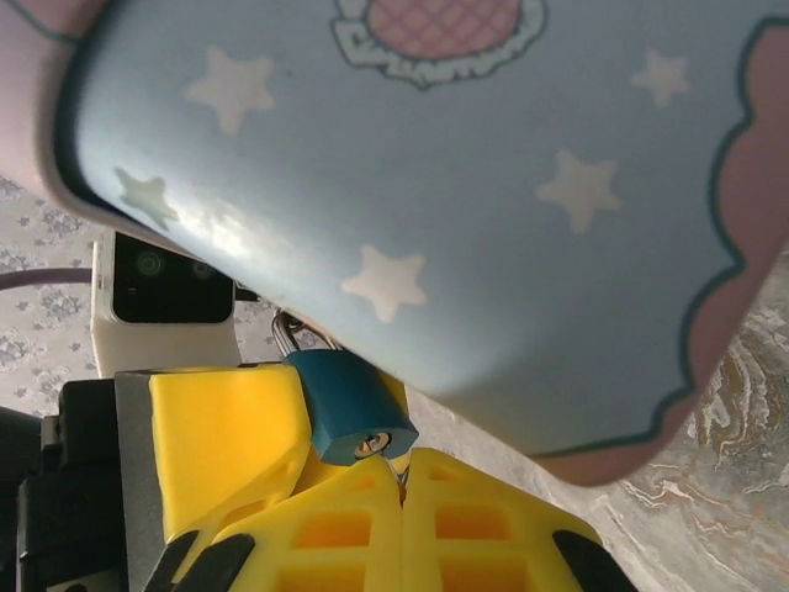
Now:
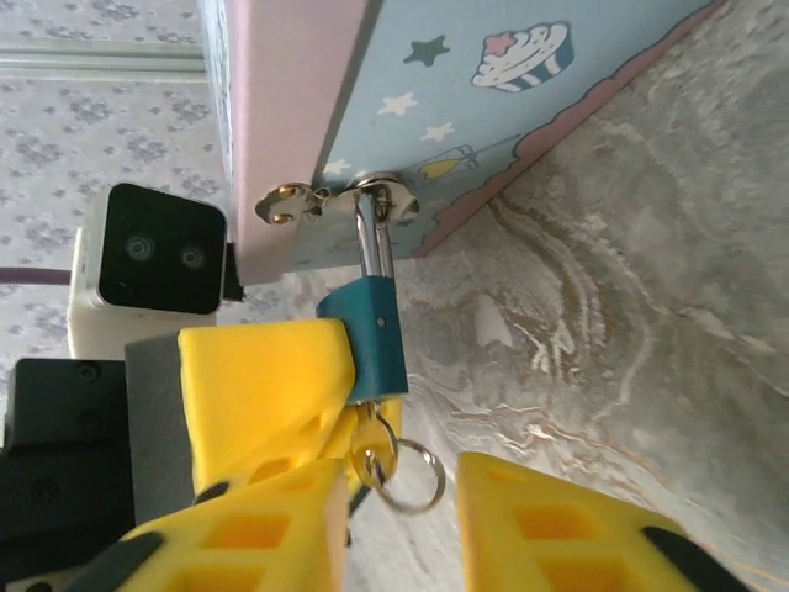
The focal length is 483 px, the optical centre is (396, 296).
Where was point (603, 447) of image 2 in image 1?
[753, 518]
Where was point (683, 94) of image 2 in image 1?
out of view
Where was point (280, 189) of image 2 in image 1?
moved
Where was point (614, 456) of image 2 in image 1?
[765, 530]
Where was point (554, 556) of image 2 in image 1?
on the gripper
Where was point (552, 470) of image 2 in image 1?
[687, 527]
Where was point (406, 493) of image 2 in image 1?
hidden
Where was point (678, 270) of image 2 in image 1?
out of view
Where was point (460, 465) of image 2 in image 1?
on the gripper
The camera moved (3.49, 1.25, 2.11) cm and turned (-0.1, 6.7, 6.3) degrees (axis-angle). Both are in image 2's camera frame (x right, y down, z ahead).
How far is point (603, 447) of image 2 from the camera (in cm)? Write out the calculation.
In image 1: (753, 518)
Lens distortion: small
Corrected for the turn = (753, 518) rotated by (0.1, -6.7, -6.3) degrees = (692, 466)
Disparity in x = 692 − 603 = 89 px
Pixels from centre = 692 − 396 = 296 px
Depth = (focal length × move right − pixels from centre × move ahead) ÷ disparity = (483 × 3.49 − 296 × 2.11) ÷ 89 = (1685.67 − 624.56) ÷ 89 = 1061.11 ÷ 89 = 11.9 cm
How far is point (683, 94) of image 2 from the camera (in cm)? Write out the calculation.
In image 1: out of view, so can't triangulate
Depth by eye ≈ 8.4 cm
